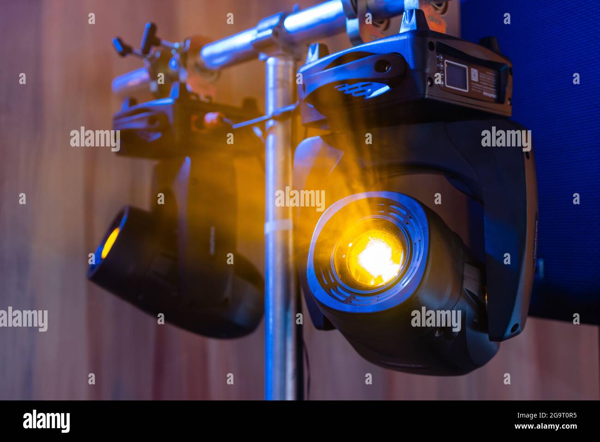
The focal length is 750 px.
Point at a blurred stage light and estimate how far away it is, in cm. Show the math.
Location: (185, 224)
Endpoints: (174, 85), (192, 330)
Apparent size = sqrt((192 - 174)^2 + (330 - 85)^2) = 246 px
True size: about 35.8 cm
Distance = focal length * true size / apparent size = 750 * 35.8 / 246 = 109.1 cm
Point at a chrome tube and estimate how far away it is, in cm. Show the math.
Location: (279, 237)
Endpoints: (279, 57), (279, 398)
Apparent size = 398 - 57 = 341 px
True size: about 45.2 cm
Distance = focal length * true size / apparent size = 750 * 45.2 / 341 = 99.4 cm
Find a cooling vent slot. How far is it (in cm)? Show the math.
Location: (363, 89)
Endpoints: (335, 87), (389, 89)
Apparent size = sqrt((389 - 335)^2 + (89 - 87)^2) = 54 px
True size: about 5.8 cm
Distance = focal length * true size / apparent size = 750 * 5.8 / 54 = 80.6 cm
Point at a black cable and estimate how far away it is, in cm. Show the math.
Location: (307, 369)
Endpoints: (303, 337), (309, 400)
Apparent size = sqrt((309 - 303)^2 + (400 - 337)^2) = 63 px
True size: about 8.8 cm
Distance = focal length * true size / apparent size = 750 * 8.8 / 63 = 104.8 cm
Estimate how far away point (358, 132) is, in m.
0.856
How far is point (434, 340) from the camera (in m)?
0.777
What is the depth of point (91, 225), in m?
1.271
